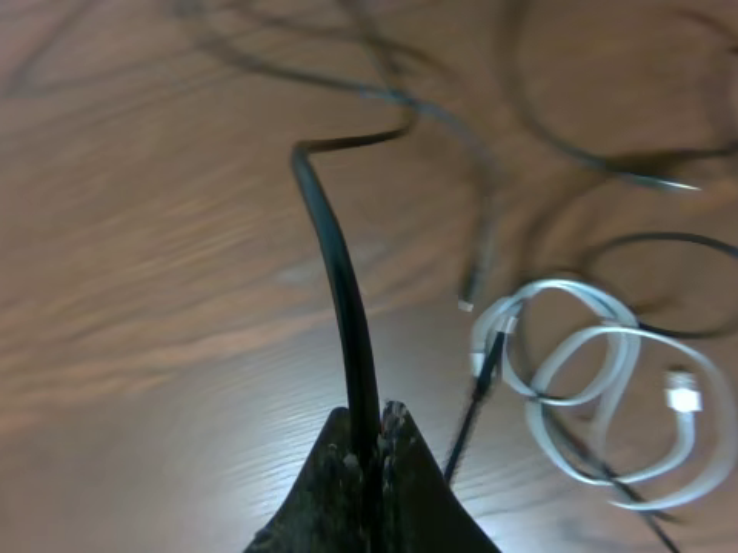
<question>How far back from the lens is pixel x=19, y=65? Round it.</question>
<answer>36 centimeters.</answer>
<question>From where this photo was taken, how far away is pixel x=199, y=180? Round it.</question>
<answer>36 centimeters.</answer>
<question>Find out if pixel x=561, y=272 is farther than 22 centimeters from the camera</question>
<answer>Yes.</answer>
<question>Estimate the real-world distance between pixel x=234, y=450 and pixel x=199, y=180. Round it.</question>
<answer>20 centimeters.</answer>
